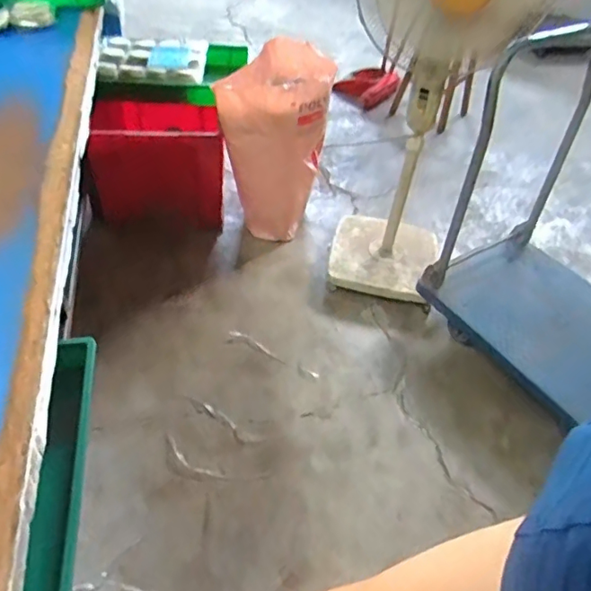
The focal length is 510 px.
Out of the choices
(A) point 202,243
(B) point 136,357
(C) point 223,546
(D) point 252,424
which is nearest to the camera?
(C) point 223,546

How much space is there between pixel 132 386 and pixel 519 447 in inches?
40.29

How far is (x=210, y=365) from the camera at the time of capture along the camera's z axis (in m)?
1.43

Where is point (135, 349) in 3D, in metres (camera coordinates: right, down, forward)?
(-0.469, 0.159, 1.491)

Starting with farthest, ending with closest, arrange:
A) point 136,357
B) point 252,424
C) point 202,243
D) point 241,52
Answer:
1. point 241,52
2. point 202,243
3. point 136,357
4. point 252,424

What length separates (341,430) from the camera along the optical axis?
129.1 cm

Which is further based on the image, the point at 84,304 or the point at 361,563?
the point at 84,304

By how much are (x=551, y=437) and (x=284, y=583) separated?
2.411 feet

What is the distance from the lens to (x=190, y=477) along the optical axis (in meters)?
1.19

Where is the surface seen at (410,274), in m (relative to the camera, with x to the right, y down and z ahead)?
(0.372, -0.069, 1.654)

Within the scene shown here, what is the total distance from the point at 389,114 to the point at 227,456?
199.6 centimetres

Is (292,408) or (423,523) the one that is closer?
(423,523)

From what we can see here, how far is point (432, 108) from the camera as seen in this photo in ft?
4.53

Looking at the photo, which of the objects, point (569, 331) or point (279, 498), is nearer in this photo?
point (279, 498)

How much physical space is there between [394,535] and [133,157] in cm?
134.2

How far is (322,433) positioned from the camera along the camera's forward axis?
1.28 m

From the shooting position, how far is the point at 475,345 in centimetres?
142.1

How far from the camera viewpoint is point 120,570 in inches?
41.10

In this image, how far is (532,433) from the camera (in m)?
1.29

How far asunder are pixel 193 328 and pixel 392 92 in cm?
178.1

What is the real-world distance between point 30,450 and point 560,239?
200.7 centimetres

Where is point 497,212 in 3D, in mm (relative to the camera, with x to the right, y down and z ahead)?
(852, -351, 2153)

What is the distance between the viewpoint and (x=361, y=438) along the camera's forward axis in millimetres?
1275
